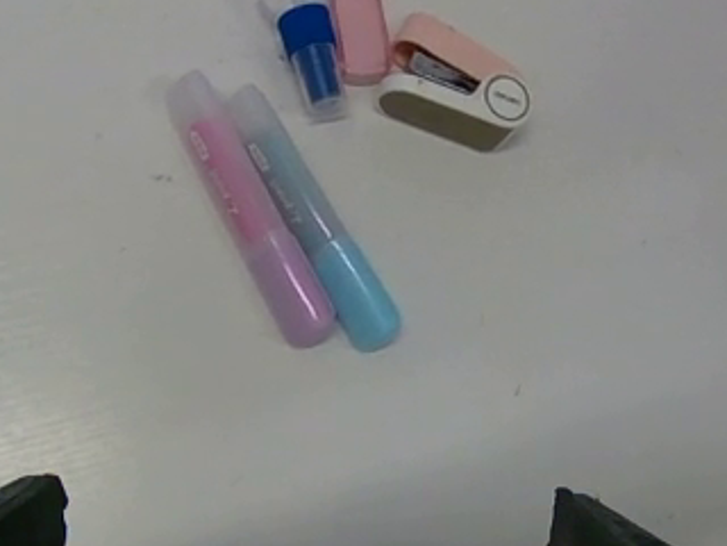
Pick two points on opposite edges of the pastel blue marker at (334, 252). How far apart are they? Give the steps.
Physical size ≈ 11.9 cm
Opposite edges: (244, 90), (385, 344)
Apparent size = √((385 − 244)² + (344 − 90)²) = 291 px
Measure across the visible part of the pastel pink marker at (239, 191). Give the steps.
Physical size ≈ 12.1 cm
Opposite edges: (180, 80), (320, 343)
Apparent size = √((320 − 180)² + (343 − 80)²) = 298 px
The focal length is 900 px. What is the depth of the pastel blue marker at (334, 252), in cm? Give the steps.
Distance = focal length × physical size / apparent size = 900 × 11.9 / 291 = 36.8 cm
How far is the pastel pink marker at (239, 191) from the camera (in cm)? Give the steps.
Distance = focal length × physical size / apparent size = 900 × 12.1 / 298 = 36.5 cm
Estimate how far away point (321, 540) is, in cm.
36.3
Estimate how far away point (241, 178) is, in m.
0.36
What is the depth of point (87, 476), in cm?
34.4
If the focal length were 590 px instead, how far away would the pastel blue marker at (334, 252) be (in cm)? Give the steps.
Distance = focal length × physical size / apparent size = 590 × 11.9 / 291 = 24.1 cm
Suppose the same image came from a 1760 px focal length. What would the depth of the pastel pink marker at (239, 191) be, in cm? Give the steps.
Distance = focal length × physical size / apparent size = 1760 × 12.1 / 298 = 71.5 cm
